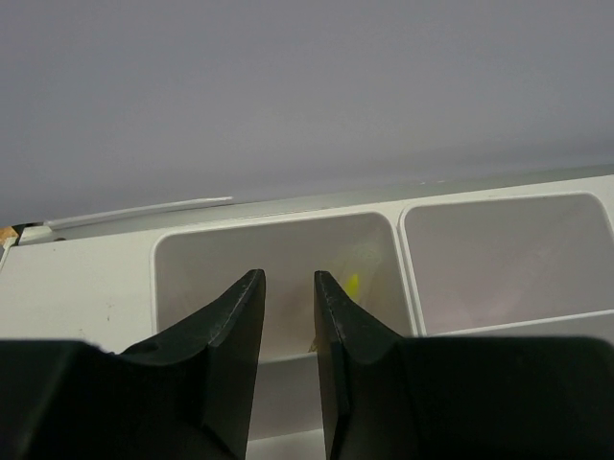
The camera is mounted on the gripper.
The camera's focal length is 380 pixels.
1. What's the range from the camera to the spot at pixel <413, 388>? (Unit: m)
0.032 m
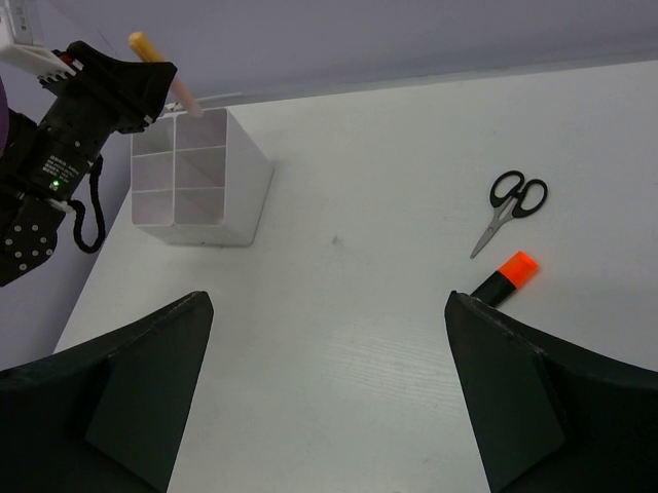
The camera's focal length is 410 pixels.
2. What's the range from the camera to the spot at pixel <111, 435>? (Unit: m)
0.084 m
